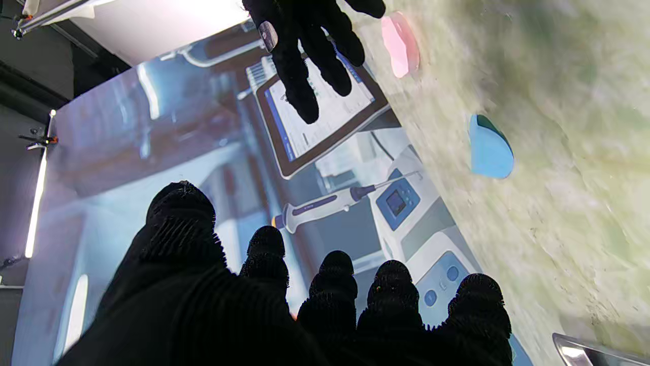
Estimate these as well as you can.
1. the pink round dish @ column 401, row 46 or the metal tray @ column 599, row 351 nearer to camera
That would be the metal tray.
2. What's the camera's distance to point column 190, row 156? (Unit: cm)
Roughly 93.2 cm from the viewpoint.
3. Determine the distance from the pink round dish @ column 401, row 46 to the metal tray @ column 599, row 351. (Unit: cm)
roughly 39.0 cm
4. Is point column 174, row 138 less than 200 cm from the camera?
yes
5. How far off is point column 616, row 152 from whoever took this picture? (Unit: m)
Around 0.158 m.
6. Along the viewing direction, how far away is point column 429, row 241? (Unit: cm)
Somewhere near 64.5 cm.
